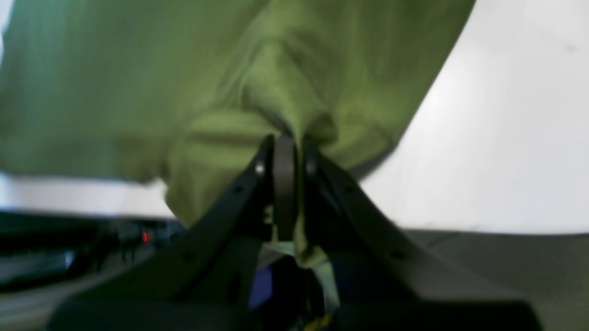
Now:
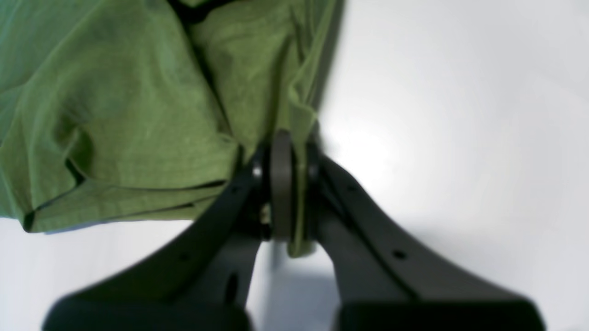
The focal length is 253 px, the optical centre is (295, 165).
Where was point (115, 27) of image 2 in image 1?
out of view
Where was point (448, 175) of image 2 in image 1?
out of view
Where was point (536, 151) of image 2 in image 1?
out of view
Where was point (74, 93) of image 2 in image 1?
out of view
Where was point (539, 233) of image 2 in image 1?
out of view
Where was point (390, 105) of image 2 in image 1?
out of view
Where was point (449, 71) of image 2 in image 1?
out of view
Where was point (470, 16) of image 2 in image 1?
out of view
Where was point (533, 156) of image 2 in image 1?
out of view
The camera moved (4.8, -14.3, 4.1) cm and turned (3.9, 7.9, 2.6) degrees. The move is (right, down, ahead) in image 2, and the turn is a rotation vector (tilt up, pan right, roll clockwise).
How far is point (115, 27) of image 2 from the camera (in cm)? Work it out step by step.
Same point in image 1: out of view, so can't triangulate
Estimated depth ≈ 14.0 cm
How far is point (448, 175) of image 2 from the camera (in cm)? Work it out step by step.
Same point in image 1: out of view, so can't triangulate
Estimated depth ≈ 10.4 cm
